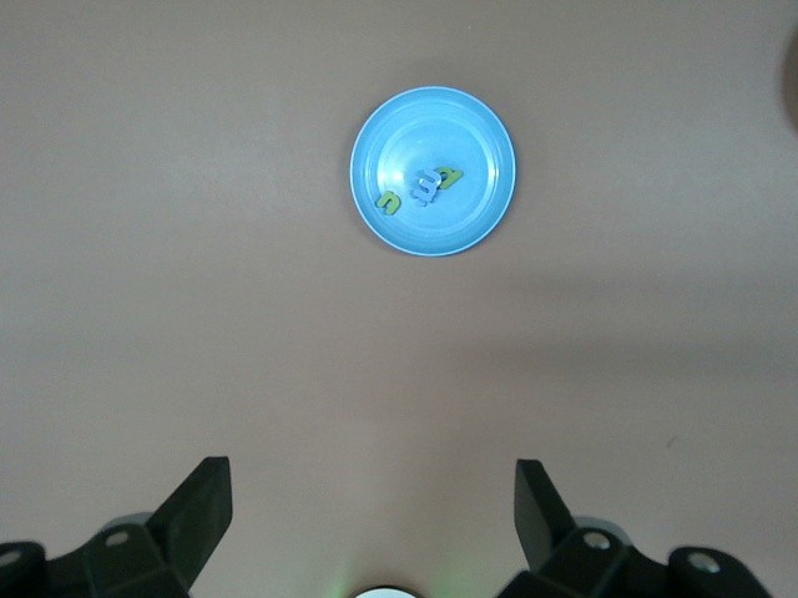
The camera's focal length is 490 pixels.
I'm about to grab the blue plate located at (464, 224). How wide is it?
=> 20.1 cm
